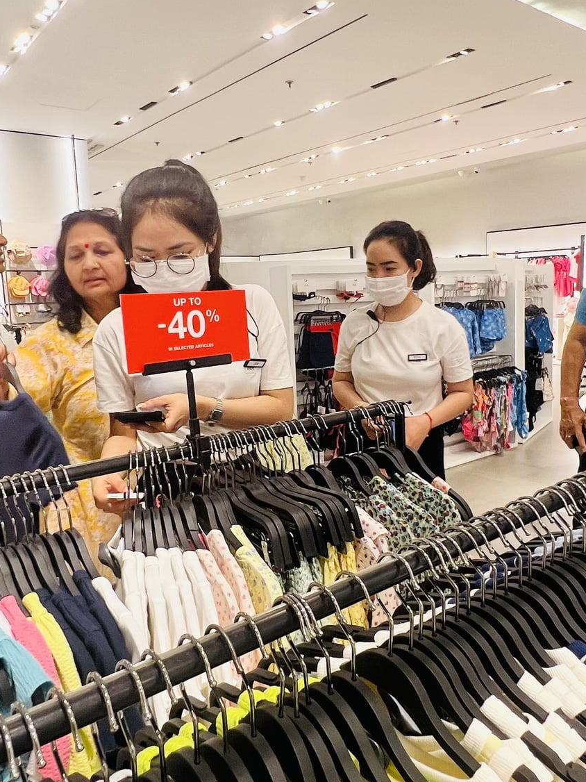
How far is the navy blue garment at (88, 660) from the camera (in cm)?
94.5
